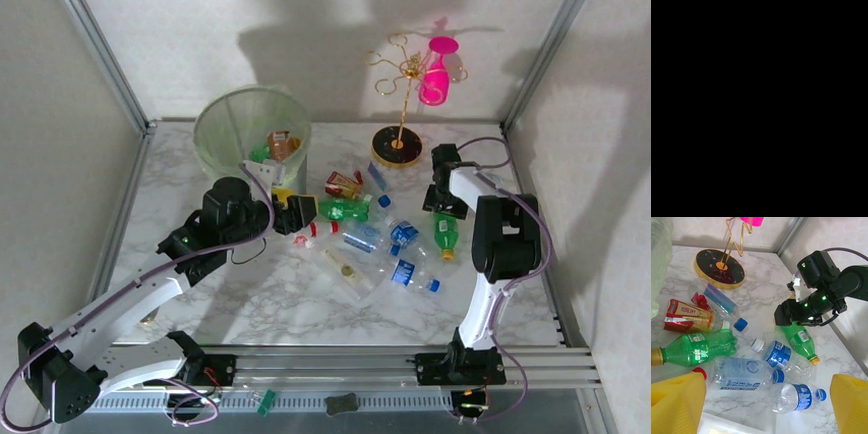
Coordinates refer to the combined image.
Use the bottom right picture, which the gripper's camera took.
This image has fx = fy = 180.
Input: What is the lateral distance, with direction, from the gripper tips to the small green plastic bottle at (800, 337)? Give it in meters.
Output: right: 0.09 meters
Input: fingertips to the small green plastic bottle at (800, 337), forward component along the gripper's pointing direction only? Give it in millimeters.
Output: about 347 millimeters
